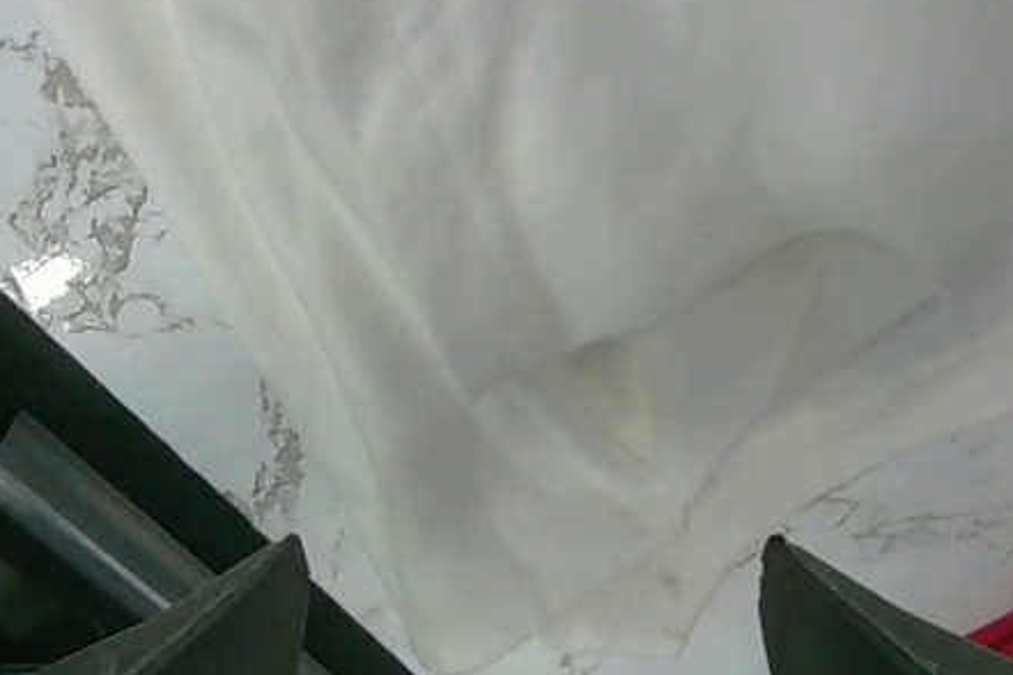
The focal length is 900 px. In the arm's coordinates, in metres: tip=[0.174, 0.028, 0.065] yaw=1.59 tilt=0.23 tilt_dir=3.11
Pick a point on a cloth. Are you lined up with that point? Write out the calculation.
Cloth: at (570, 191)
Spot straight below the gripper: (529, 412)
Gap right in the image ≈ 0.008 m
Gap up in the image ≈ 0.048 m
Image right, in the arm's axes = (cos(yaw), sin(yaw)) = (cos(1.59), sin(1.59)) = (-0.019, 1.000)
Image up, in the arm's axes = (-sin(yaw), cos(yaw)) = (-1.000, -0.019)
Move = gap right * image right + gap up * image up = 0.008 * (-0.019, 1.000) + 0.048 * (-1.000, -0.019) = (-0.048, 0.007) m
Target = tip + move = (0.174, 0.028) + (-0.048, 0.007) = (0.126, 0.035) m
Length of the move = sqrt((-0.048)^2 + 0.007^2) = 0.049 m
Lined up (within 0.02 m)? 0.049 >= 0.02, so no
